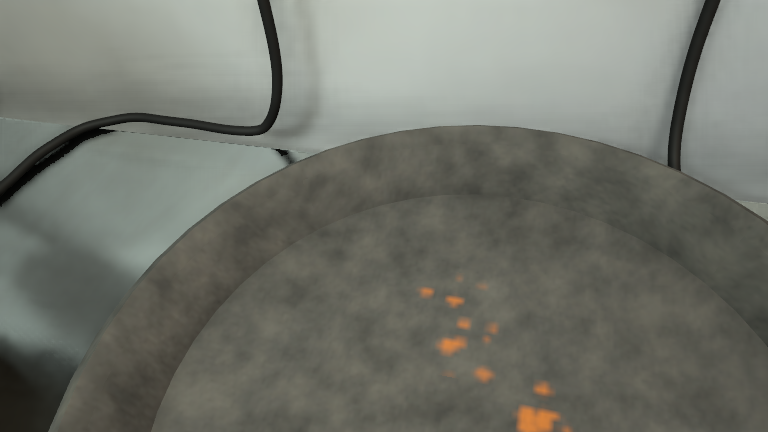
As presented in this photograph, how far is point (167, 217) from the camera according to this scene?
12.72 inches

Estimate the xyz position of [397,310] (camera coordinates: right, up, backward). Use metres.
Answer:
(0.006, -0.040, -0.244)

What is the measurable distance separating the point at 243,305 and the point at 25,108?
327mm

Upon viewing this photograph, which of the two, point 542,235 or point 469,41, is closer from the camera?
point 542,235

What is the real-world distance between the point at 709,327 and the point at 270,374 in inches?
6.70

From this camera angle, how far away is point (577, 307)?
0.237 meters

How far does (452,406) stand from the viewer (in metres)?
0.215

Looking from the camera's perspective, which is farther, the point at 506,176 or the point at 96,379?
the point at 506,176

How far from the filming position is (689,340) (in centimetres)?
22.1

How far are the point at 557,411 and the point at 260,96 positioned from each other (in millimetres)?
268

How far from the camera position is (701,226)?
8.99 inches

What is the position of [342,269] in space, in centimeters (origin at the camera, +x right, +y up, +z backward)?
(-1.8, -2.4, -25.8)

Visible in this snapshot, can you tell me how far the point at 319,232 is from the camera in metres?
0.267

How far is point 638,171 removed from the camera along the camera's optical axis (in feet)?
0.791

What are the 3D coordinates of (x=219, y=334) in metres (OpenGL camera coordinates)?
(-0.067, -0.048, -0.238)

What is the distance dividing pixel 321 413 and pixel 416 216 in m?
0.099

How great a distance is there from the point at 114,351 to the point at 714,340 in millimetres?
220

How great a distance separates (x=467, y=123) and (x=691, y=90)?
121 mm

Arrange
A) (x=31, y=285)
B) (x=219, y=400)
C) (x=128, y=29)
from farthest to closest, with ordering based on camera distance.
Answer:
(x=128, y=29) > (x=31, y=285) > (x=219, y=400)

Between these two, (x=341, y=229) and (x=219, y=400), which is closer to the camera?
(x=219, y=400)

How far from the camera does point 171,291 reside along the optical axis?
22.8cm

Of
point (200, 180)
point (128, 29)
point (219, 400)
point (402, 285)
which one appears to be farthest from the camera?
point (128, 29)

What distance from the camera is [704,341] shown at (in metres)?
0.219
